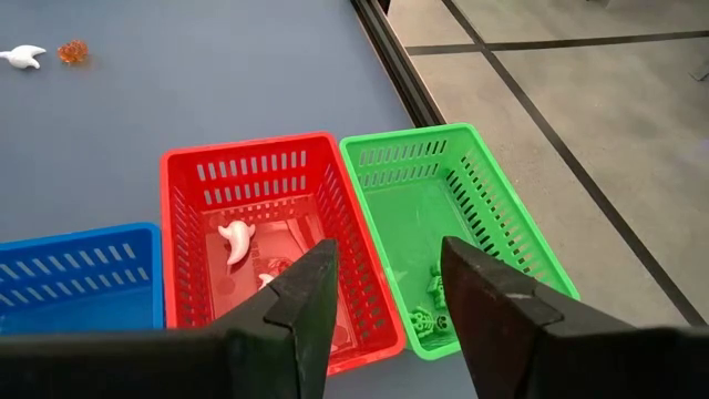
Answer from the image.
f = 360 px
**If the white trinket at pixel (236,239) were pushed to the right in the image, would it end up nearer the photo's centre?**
yes

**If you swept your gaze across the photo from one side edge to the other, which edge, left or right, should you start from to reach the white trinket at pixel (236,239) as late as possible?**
right

